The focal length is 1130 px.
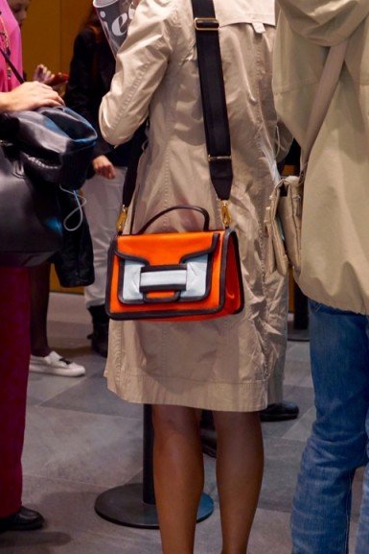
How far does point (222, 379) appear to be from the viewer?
2.52m

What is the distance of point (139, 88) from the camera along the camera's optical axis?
2.40 meters

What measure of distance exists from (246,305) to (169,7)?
0.68m

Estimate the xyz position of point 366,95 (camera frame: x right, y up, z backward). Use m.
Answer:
(0.33, 0.33, -2.05)

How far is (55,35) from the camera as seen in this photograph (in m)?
6.11

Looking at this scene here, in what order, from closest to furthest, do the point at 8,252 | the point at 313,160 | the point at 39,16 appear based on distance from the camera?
the point at 313,160, the point at 8,252, the point at 39,16

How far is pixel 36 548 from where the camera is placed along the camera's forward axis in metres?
3.10

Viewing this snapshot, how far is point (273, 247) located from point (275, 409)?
2.04 m

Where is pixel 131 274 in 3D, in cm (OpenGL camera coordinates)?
(-11, 1, -245)

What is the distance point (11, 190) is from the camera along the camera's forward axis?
260cm

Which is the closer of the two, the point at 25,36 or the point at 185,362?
the point at 185,362

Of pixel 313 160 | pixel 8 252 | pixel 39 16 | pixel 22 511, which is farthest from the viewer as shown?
pixel 39 16

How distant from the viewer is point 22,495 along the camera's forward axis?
135 inches

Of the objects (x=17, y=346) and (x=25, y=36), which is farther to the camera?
(x=25, y=36)

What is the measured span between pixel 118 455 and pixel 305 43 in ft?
6.68

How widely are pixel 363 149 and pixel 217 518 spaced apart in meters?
1.55

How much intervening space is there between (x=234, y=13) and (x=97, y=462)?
1816 millimetres

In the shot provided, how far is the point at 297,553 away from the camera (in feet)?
7.85

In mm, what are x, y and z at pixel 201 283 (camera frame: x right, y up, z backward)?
(36, -14, -2380)

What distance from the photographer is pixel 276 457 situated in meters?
3.85

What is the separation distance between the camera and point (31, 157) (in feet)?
8.60

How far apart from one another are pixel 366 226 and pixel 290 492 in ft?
5.38

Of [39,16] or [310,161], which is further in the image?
[39,16]
